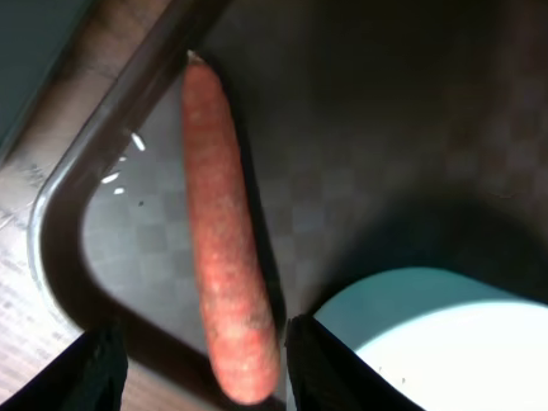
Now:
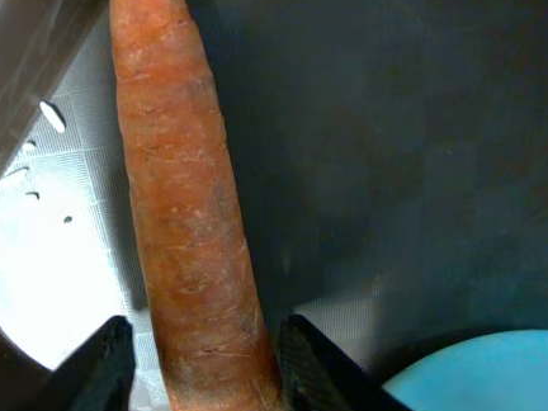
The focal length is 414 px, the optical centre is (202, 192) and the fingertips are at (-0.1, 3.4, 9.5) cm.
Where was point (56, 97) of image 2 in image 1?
[140, 131]
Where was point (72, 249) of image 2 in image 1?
[142, 221]
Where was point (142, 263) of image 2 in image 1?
[190, 227]
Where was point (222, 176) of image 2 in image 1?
[239, 179]
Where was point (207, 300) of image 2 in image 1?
[229, 246]
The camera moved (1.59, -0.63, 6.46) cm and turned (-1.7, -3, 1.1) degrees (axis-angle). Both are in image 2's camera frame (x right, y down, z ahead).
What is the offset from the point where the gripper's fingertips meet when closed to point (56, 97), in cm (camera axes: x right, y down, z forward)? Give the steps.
Same point in image 1: (140, 131)
Lens distortion: small
With the camera's turn undone = (140, 131) rotated by (1.7, 3, -1.1) degrees = (160, 120)
Disparity in x = 160 − 56 = 104 px
Pixels from centre = 160 − 202 = -42 px
Depth = (focal length × move right − pixels from centre × move ahead) / disparity = (414 × 1.59 − (-42) × 6.46) / 104 = (658.26 − (-271.32)) / 104 = 929.58 / 104 = 8.9 cm
Right of the camera = (x − centre x) × depth / focal length = (56 − 202) × 8.9 / 414 = -3.1 cm
Down from the camera = (y − centre y) × depth / focal length = (97 − 192) × 8.9 / 414 = -2.0 cm
From the fingertips = (right, down, depth) − fingertips = (-3.1, -2.0, 8.9) − (-0.1, 3.4, 9.5) = (-3.0, -5.4, -0.6) cm
Between the fingers? no
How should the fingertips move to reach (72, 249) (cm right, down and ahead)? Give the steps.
Same point in image 1: (142, 221)
Lens distortion: small
With the camera's turn undone = (142, 221) rotated by (1.7, 3, -1.1) degrees = (165, 209)
Disparity in x = 165 − 72 = 93 px
Pixels from centre = 165 − 202 = -37 px
Depth = (focal length × move right − pixels from centre × move ahead) / disparity = (414 × 1.59 − (-37) × 6.46) / 93 = (658.26 − (-239.02)) / 93 = 897.28 / 93 = 9.6 cm
Right of the camera = (x − centre x) × depth / focal length = (72 − 202) × 9.6 / 414 = -3.0 cm
Down from the camera = (y − centre y) × depth / focal length = (249 − 192) × 9.6 / 414 = 1.3 cm
From the fingertips = (right, down, depth) − fingertips = (-3.0, 1.3, 9.6) − (-0.1, 3.4, 9.5) = (-2.9, -2.1, 0.1) cm
Between the fingers? maybe
